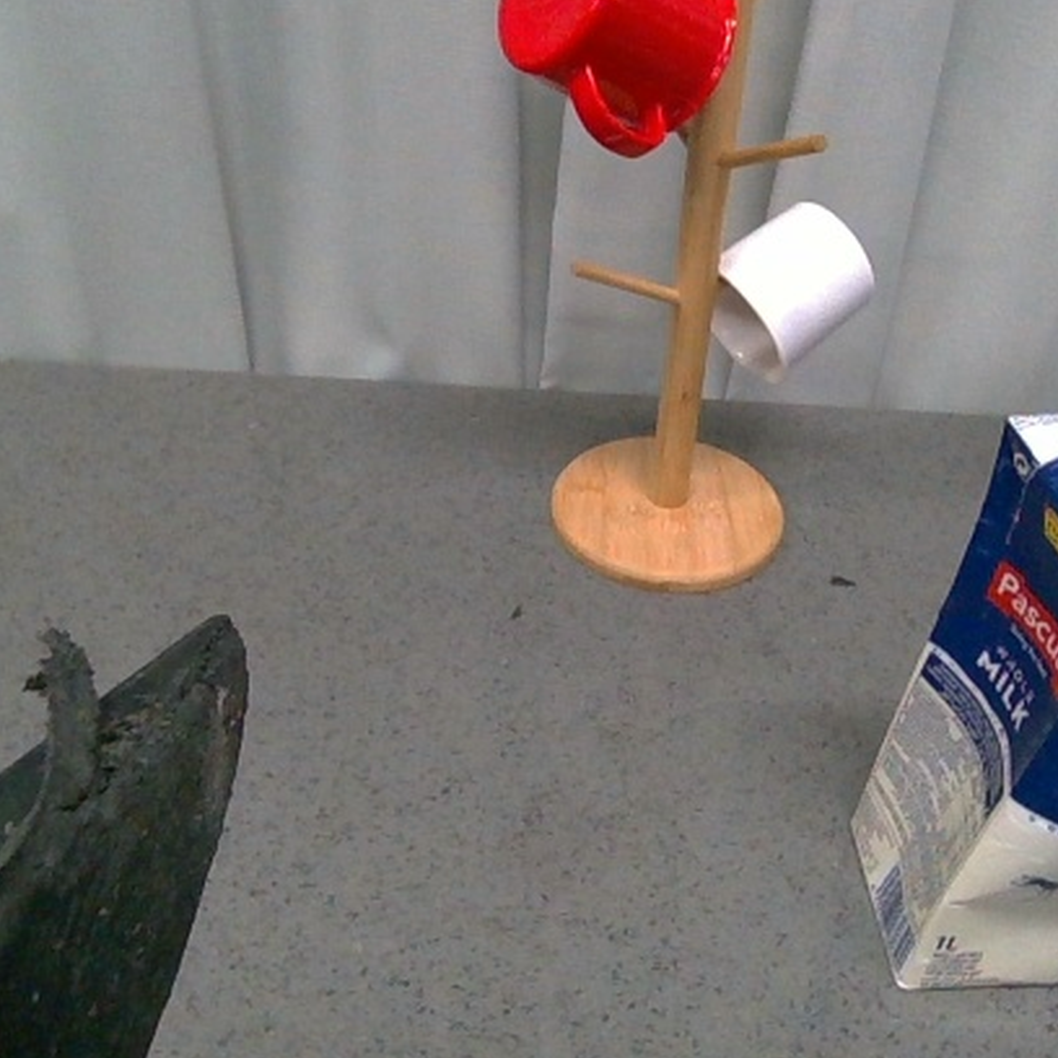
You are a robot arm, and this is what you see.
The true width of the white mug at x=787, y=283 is 62mm.
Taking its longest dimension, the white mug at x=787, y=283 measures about 91mm.
